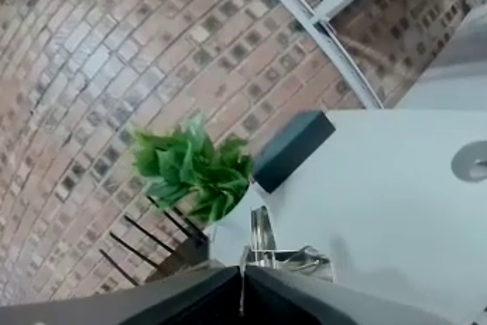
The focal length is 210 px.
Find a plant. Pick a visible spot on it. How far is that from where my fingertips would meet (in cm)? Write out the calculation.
Where the fingertips would meet: pixel (232, 264), depth ≈ 10.7 cm
Plant: pixel (192, 170), depth ≈ 34.8 cm
Forward = object depth − fingertip depth = 34.8 − 10.7 = 24.1 cm
Right of the fingertips ≈ -8.1 cm
Down from the fingertips ≈ -4.3 cm
Straight-line distance = √(forward² + right² + down²) = √(24.1² + (-8.1)² + (-4.3)²) = 25.8 cm
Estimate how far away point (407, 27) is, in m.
0.61
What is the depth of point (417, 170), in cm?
24.2
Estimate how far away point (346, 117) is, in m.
0.52
